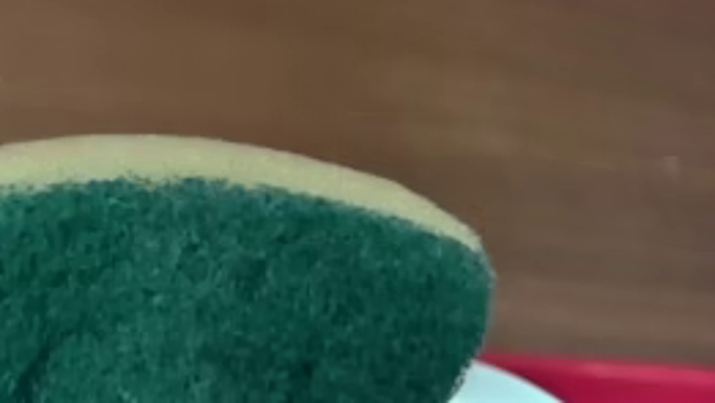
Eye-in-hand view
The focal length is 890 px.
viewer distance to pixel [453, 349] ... 8.3 centimeters.
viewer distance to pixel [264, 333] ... 7.5 centimeters.
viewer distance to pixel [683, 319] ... 38.5 centimeters.
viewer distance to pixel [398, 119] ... 37.1 centimeters.
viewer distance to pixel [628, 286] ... 38.1 centimeters.
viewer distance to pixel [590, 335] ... 36.2 centimeters.
